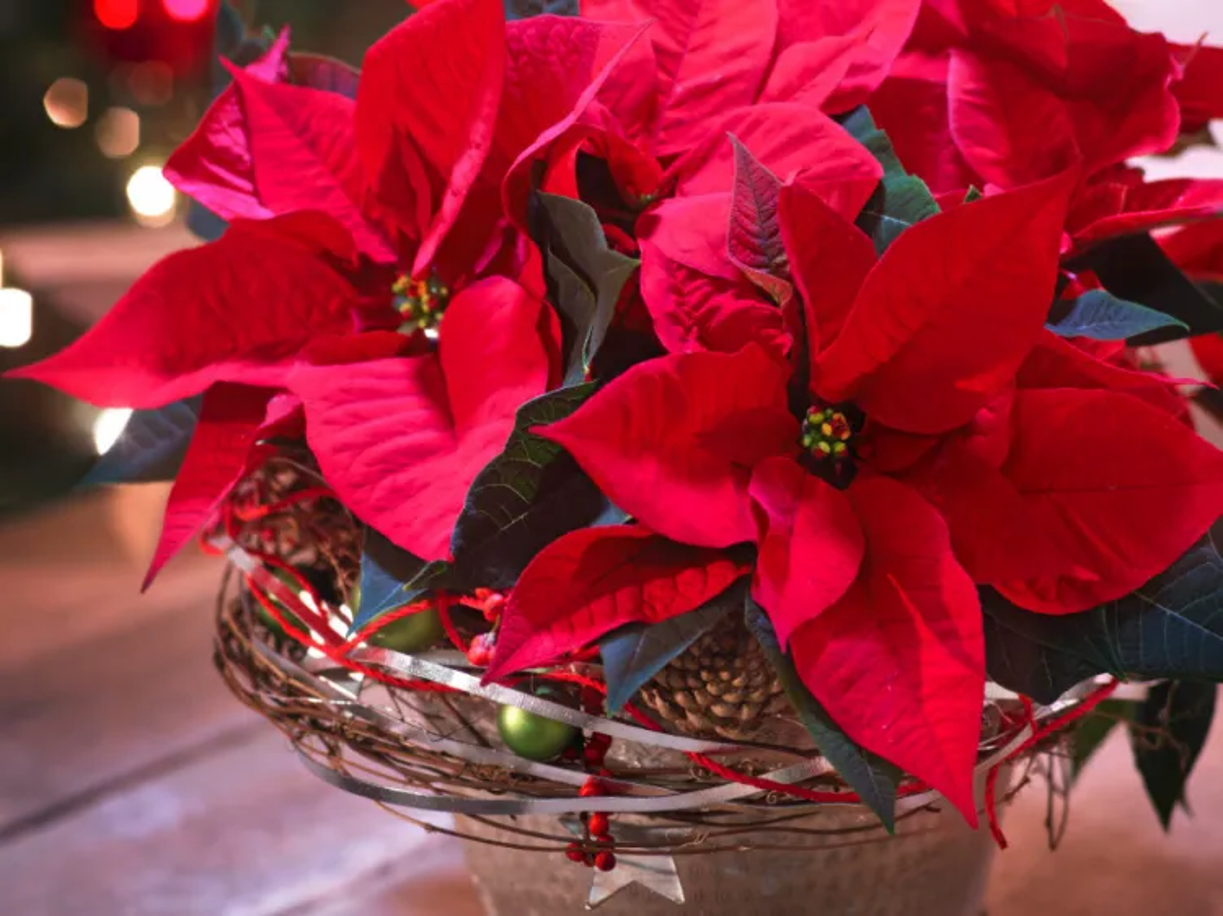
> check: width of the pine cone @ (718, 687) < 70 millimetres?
Yes
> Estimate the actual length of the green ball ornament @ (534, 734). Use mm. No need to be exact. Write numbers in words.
Twenty-seven millimetres
